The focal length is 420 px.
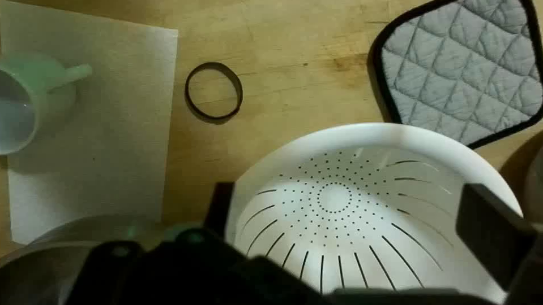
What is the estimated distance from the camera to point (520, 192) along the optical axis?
1.580ft

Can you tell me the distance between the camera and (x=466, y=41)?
0.411 meters

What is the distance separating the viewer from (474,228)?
0.485ft

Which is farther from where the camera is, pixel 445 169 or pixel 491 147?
pixel 491 147

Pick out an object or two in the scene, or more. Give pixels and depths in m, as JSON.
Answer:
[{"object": "white colander", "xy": [366, 139], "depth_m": 0.298}, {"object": "cup", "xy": [3, 99], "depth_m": 0.391}]

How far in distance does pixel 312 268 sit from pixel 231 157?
0.158m

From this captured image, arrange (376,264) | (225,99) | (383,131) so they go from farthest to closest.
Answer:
(376,264), (225,99), (383,131)

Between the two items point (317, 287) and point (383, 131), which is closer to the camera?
point (383, 131)

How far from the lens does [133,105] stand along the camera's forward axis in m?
0.441

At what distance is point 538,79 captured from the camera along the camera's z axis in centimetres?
42.3

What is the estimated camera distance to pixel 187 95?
17.24 inches

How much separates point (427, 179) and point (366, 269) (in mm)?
130

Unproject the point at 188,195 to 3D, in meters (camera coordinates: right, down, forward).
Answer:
(-0.095, 0.049, 0.477)

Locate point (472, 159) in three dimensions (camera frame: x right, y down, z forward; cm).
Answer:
(14.5, 0.5, 30.1)

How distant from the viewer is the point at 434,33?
1.343ft

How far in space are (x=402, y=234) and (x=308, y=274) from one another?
0.375 ft

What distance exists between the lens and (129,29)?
0.415m

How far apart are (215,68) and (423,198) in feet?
0.836
